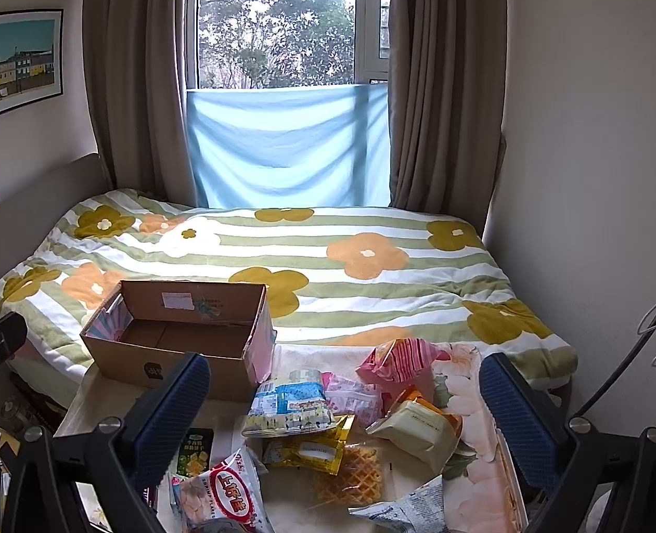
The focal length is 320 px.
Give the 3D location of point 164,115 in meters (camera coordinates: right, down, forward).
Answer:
(-0.842, -0.765, 1.346)

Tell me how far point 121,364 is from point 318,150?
1.416 metres

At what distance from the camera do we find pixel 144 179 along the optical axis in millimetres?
1580

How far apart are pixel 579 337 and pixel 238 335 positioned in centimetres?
92.2

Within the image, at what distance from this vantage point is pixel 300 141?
1.565m

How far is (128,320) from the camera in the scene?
55.7 cm

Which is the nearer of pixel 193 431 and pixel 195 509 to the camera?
pixel 195 509

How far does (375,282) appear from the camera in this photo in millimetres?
1026

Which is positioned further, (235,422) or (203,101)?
(203,101)

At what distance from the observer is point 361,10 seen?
3.890 feet

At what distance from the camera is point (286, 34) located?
1301mm

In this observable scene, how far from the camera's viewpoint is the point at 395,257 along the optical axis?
1.134m

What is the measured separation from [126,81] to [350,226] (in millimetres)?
1407

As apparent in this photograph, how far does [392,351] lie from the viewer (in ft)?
1.426

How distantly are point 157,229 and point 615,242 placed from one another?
1.703m

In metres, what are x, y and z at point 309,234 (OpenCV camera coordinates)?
(-0.072, -0.125, 1.261)

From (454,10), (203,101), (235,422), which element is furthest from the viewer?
(203,101)

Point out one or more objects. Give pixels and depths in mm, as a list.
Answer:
- blue-and-white packet (287, 409): 369 mm
